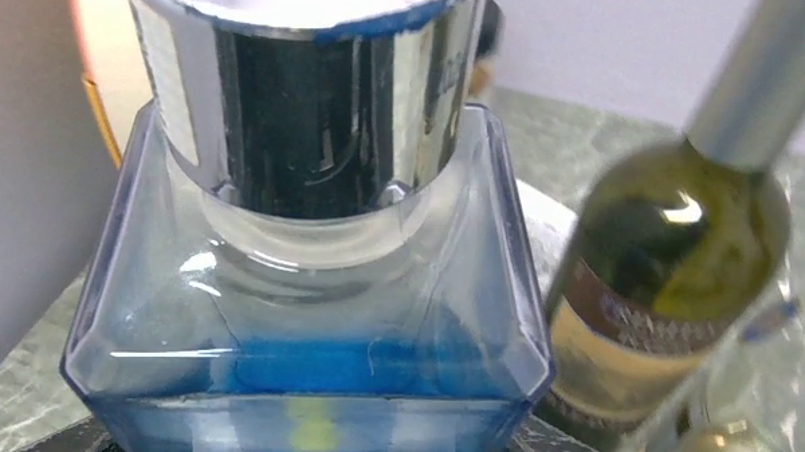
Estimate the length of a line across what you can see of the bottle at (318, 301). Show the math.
Actual span ≈ 5.9 cm
Edges: (81, 301), (540, 301)
Span in the image = 540 - 81 = 459 px
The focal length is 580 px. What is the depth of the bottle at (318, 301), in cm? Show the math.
Depth = focal length × actual span / span in the image = 580 × 5.9 / 459 = 7.5 cm
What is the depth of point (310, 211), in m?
0.07
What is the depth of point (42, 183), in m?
0.42
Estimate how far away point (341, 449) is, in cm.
8.3
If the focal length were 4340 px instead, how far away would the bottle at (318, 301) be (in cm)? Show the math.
Depth = focal length × actual span / span in the image = 4340 × 5.9 / 459 = 55.8 cm
